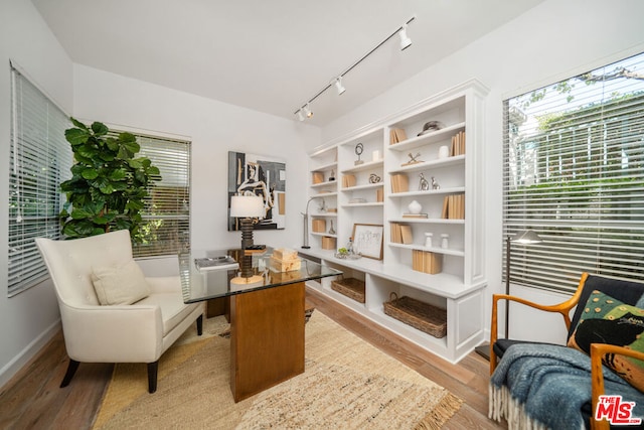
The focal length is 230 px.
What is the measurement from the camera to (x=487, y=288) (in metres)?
2.18

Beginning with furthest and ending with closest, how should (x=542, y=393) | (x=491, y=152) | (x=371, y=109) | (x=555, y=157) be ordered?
(x=371, y=109) > (x=491, y=152) > (x=555, y=157) > (x=542, y=393)

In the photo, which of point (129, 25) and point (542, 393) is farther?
point (129, 25)

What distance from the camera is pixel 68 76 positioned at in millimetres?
2555

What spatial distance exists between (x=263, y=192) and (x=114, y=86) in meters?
2.19

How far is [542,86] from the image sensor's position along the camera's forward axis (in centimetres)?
185

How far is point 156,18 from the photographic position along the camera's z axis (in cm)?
201

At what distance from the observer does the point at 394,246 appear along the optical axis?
2.72 meters

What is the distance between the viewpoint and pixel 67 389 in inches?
60.6

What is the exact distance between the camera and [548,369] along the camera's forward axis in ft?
3.59

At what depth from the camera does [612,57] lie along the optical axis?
5.11 feet

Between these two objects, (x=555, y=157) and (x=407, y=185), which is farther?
(x=407, y=185)

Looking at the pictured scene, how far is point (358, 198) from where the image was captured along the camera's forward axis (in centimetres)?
338

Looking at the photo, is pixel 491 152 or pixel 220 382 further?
pixel 491 152

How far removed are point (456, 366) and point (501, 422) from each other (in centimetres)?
50

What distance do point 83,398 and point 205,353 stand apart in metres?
0.71

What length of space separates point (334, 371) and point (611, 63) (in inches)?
113

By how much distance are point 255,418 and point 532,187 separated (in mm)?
2595

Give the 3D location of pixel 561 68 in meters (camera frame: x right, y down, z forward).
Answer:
(1.82, -1.11, 1.77)

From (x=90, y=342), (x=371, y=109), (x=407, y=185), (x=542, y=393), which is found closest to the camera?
(x=542, y=393)

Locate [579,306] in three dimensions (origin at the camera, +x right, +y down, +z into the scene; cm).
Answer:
(156, 56, 142)

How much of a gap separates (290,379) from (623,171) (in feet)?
8.59

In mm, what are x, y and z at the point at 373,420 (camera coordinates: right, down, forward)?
(296, 1174, 1337)
